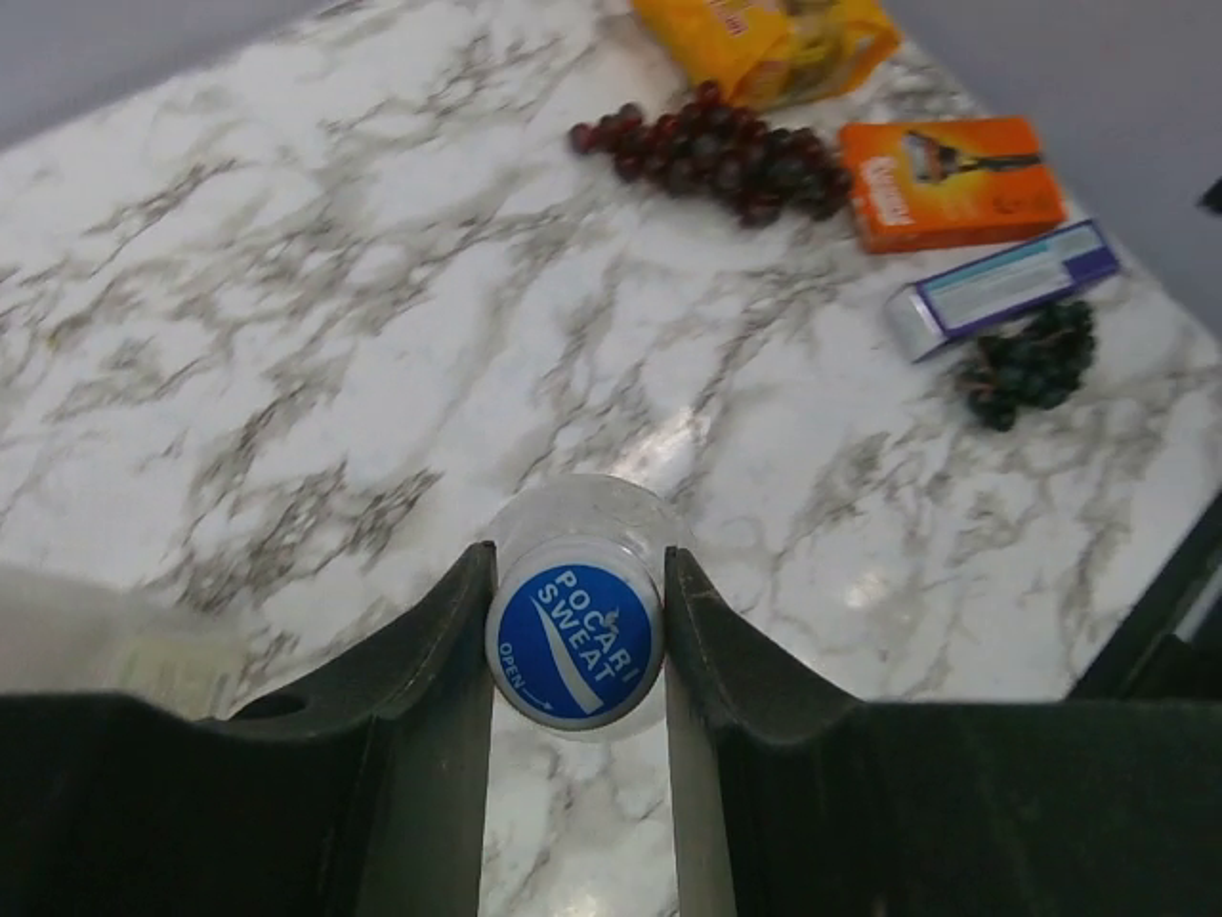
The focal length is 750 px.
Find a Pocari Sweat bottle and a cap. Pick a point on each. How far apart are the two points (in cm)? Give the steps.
Pocari Sweat bottle: pixel (583, 539), depth: about 12.7 cm
Cap: pixel (575, 616), depth: about 10.4 cm
Offset across the image: about 0.8 cm
Depth offset = 12.7 - 10.4 = 2.3 cm
Total distance = sqrt(offset across the image^2 + depth offset^2) = sqrt(0.8^2 + 2.3^2) = 2.4 cm
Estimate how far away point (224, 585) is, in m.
0.412
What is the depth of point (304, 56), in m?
0.521
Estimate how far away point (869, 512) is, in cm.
50.5
